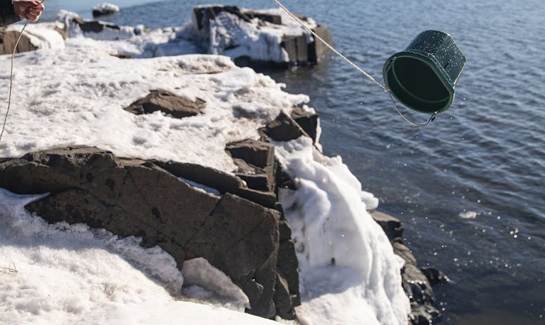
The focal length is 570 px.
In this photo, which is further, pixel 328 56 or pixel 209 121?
pixel 328 56

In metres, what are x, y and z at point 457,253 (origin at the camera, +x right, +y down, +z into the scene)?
(2.72, 1.32, 8.74)

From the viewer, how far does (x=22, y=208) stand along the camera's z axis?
4218 millimetres

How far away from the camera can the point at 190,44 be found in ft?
75.1

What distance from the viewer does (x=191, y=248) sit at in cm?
448

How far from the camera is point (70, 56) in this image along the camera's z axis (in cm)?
833

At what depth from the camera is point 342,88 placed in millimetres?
18294

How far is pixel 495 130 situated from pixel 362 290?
909 centimetres

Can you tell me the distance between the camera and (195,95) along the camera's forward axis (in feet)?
21.5

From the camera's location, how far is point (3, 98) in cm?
601

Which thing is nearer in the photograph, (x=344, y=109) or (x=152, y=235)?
(x=152, y=235)

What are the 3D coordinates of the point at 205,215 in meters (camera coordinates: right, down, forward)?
(-0.55, 0.42, 4.63)

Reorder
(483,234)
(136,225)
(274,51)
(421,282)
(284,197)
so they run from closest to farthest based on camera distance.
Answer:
(136,225)
(284,197)
(421,282)
(483,234)
(274,51)

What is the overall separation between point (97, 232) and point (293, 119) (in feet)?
10.7

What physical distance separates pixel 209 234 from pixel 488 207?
684 centimetres

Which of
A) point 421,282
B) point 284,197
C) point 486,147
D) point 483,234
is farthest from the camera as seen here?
point 486,147

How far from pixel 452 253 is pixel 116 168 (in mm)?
5850

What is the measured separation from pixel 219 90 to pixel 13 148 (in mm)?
2807

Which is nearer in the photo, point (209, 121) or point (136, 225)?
point (136, 225)

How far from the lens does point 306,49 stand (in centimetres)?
2251

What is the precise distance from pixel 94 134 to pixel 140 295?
6.08 feet

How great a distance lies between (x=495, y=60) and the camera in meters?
20.5

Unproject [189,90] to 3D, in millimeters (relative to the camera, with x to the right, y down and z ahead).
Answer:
(-980, -847, 6648)
